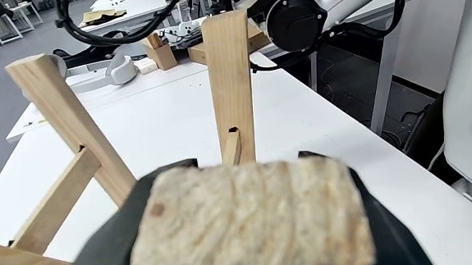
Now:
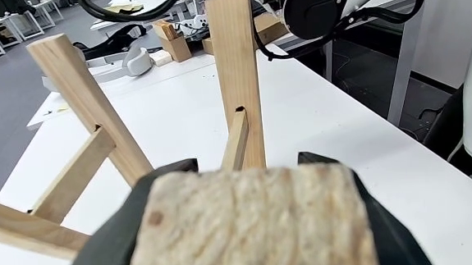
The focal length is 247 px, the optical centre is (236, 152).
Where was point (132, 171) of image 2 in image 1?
[119, 190]
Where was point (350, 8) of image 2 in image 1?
[331, 23]
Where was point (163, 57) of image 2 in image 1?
[148, 65]
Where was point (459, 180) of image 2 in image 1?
[442, 191]
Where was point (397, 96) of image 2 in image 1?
[380, 101]
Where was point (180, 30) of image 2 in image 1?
[164, 37]
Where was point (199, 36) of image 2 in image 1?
[185, 44]
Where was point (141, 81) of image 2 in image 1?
[126, 90]
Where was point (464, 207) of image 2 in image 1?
[447, 217]
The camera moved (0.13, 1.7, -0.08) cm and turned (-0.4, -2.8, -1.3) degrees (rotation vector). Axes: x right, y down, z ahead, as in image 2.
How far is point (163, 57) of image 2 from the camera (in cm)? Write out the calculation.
Match in image 1: (148, 65)
Lens distortion: small
Corrected for the turn = (148, 65) rotated by (0.4, 2.8, 1.3) degrees = (163, 63)
Shift in y = 63 − 57 = 6 px, too small to triangulate
Depth ≈ 77.8 cm
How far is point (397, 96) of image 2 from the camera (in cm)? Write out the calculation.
Match in image 1: (380, 101)
Lens distortion: small
Corrected for the turn = (380, 101) rotated by (0.4, 2.8, 1.3) degrees = (398, 101)
Shift in y = 101 − 96 = 5 px, too small to triangulate
Depth ≈ 87.9 cm
